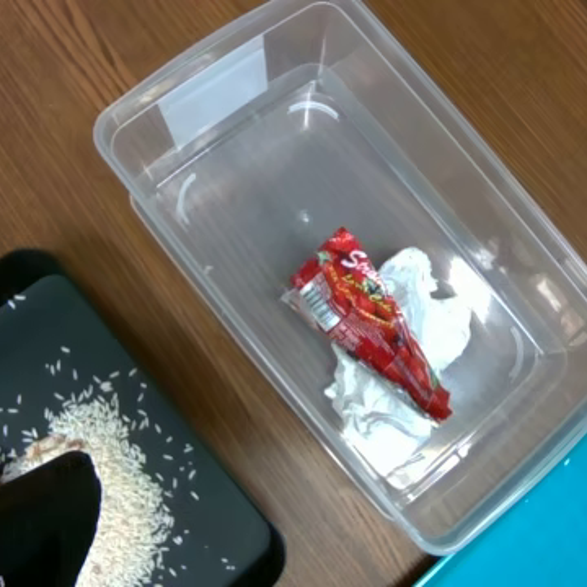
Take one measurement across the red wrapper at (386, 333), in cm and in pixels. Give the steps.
Real size: about 12.2 cm
Edges: (312, 259), (447, 394)
Size in pixels = sqrt((447 - 312)^2 + (394 - 259)^2) = 191 px
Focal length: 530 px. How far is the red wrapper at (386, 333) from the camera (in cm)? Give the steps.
Depth = focal length * real size / size in pixels = 530 * 12.2 / 191 = 33.9 cm
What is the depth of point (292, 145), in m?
0.416
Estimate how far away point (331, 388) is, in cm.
37.6
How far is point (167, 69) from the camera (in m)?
0.305
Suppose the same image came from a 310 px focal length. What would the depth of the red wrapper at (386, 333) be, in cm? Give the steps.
Depth = focal length * real size / size in pixels = 310 * 12.2 / 191 = 19.8 cm
